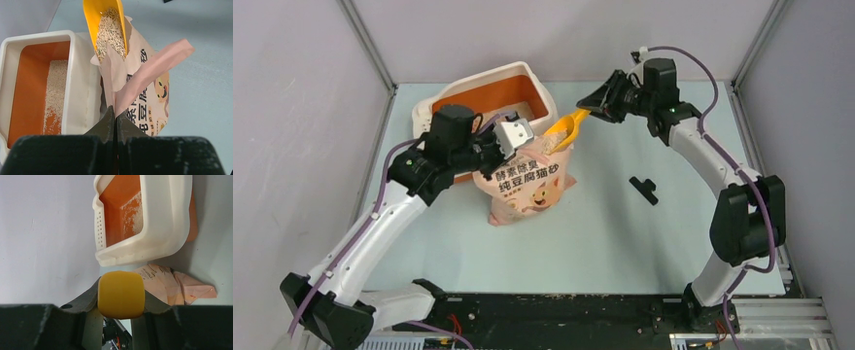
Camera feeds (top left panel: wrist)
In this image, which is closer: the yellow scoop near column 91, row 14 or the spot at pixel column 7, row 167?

The spot at pixel column 7, row 167

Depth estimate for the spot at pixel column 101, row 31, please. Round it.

21 centimetres

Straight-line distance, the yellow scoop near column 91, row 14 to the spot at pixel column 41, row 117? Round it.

41 centimetres

